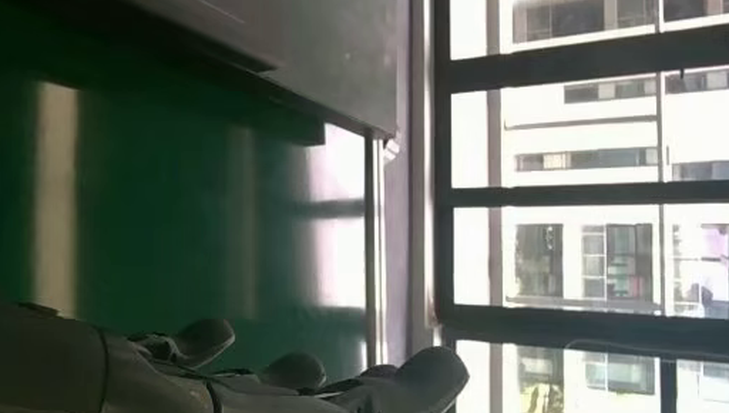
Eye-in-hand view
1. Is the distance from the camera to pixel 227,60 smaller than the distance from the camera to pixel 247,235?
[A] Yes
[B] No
[A]
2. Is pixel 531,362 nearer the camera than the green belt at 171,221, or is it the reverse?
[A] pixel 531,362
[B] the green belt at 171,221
[B]
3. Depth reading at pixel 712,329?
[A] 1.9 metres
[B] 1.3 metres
[A]
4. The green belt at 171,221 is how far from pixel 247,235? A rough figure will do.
0.1 metres
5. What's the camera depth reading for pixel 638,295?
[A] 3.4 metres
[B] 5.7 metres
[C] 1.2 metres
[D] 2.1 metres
[D]
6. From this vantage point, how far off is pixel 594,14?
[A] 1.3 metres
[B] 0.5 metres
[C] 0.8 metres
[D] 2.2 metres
[D]
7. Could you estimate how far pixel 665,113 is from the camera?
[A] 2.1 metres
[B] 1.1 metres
[A]
